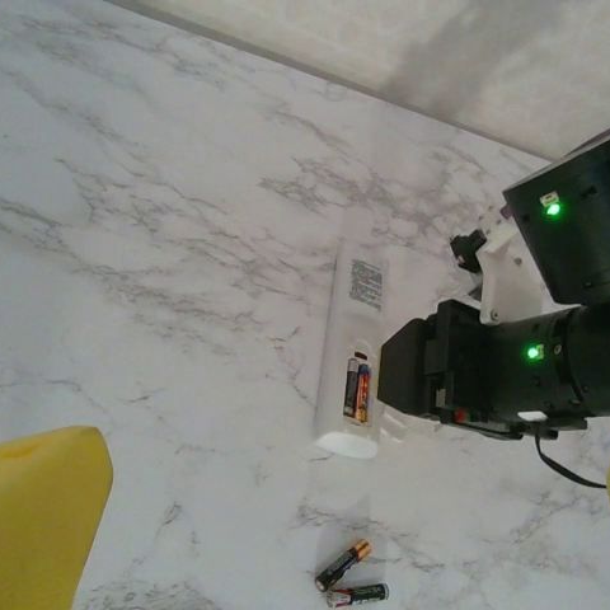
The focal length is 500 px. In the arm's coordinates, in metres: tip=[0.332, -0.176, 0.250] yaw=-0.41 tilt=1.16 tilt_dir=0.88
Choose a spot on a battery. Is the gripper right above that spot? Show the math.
Battery: at (324, 581)
Going straight down, the gripper lands at: (124, 553)
Offset right in the image: about 0.119 m
Offset up in the image: about -0.008 m
Image right, in the arm's axes = (cos(yaw), sin(yaw)) = (cos(-0.41), sin(-0.41)) = (0.917, -0.399)
Image up, in the arm's axes = (-sin(yaw), cos(yaw)) = (0.399, 0.917)
Move = offset right * image right + offset up * image up = 0.119 * (0.917, -0.399) + (-0.008) * (0.399, 0.917) = (0.106, -0.055) m
New position = tip + move = (0.332, -0.176) + (0.106, -0.055) = (0.438, -0.231) m
Distance to move = sqrt(0.106^2 + (-0.055)^2) = 0.119 m
Lined up (within 0.02 m)? 0.119 >= 0.02, so no
